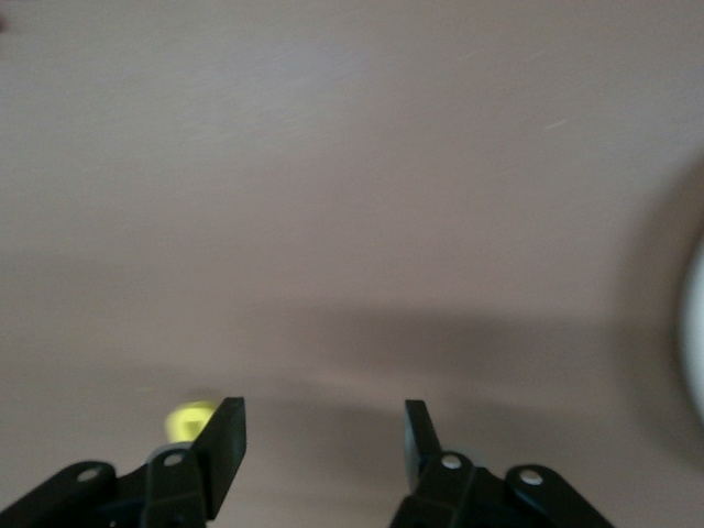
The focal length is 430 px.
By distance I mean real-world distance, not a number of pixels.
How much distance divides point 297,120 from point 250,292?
0.289 feet

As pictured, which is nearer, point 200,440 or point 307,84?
point 200,440

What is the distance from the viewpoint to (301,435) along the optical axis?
22.5 centimetres

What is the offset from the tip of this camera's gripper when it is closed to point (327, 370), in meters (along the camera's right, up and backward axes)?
(-0.003, 0.006, -0.057)

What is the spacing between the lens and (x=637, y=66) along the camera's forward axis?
199 mm

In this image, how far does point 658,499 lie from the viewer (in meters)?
0.22

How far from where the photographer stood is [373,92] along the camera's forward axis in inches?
7.99

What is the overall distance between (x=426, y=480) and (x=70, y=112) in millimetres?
227

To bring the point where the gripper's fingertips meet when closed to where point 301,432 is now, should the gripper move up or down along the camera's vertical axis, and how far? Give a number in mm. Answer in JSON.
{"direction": "down", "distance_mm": 29}

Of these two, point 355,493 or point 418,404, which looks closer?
point 418,404

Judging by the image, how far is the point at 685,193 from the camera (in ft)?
0.67

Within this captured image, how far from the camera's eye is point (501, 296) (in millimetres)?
214

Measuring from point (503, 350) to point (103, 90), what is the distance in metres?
0.24

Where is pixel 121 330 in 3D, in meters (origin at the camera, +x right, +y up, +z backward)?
(-0.121, -0.034, -0.220)

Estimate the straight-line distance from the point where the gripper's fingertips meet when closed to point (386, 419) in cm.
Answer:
6.9

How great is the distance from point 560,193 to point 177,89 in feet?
0.63

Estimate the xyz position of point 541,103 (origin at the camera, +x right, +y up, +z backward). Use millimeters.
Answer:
(89, 77, -202)

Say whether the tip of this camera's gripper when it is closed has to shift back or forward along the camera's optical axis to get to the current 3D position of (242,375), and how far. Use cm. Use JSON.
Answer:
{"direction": "forward", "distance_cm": 5.8}

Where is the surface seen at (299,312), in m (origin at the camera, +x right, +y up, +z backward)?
(-0.028, -0.024, -0.217)

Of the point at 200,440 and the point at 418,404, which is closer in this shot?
the point at 200,440

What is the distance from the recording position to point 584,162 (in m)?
0.20

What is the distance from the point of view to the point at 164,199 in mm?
211

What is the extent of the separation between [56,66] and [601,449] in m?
0.34

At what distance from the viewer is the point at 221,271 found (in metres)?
0.21

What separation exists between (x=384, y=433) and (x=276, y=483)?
0.07 metres

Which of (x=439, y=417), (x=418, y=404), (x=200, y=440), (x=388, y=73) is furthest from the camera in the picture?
(x=439, y=417)

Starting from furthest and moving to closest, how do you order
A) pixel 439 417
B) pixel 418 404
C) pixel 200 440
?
pixel 439 417, pixel 418 404, pixel 200 440
